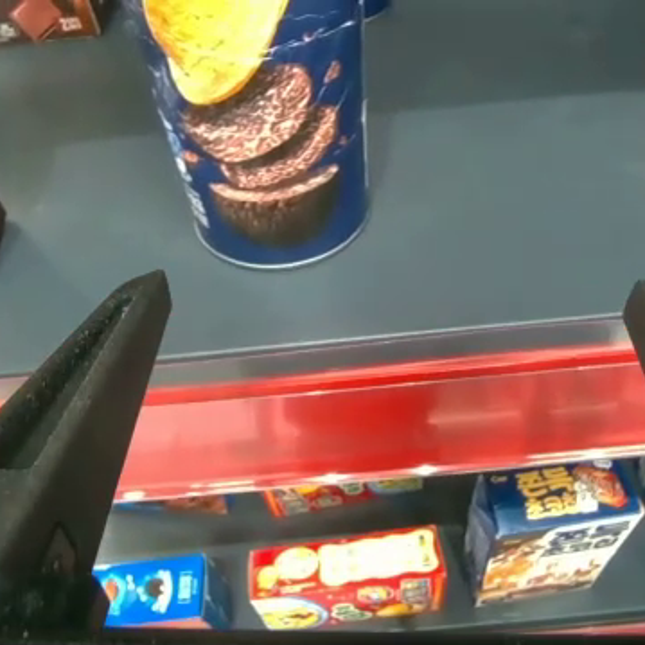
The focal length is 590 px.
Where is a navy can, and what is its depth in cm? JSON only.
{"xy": [252, 60], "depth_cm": 15.3}
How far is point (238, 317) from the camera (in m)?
0.199
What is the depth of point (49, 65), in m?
0.320
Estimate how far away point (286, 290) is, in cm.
20.5
